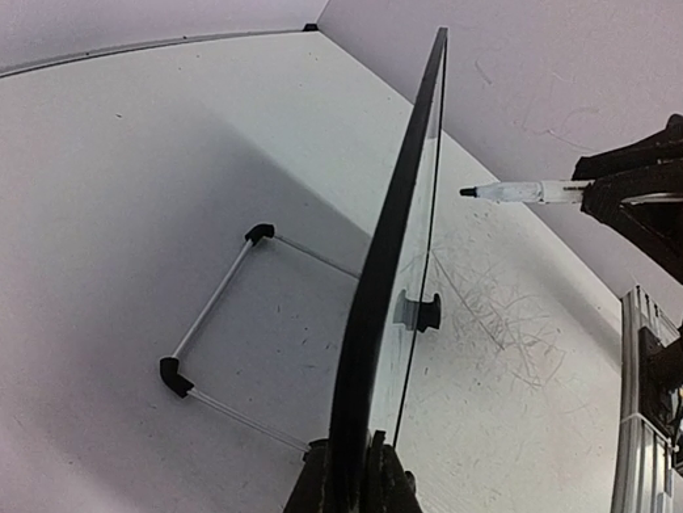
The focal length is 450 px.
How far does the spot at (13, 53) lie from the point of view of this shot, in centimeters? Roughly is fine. 34
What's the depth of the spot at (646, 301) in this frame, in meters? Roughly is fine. 0.65
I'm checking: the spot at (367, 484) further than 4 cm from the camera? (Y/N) Y
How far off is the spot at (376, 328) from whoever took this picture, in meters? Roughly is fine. 0.08
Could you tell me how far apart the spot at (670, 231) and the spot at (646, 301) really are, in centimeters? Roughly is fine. 62
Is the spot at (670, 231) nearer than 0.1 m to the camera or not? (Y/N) N
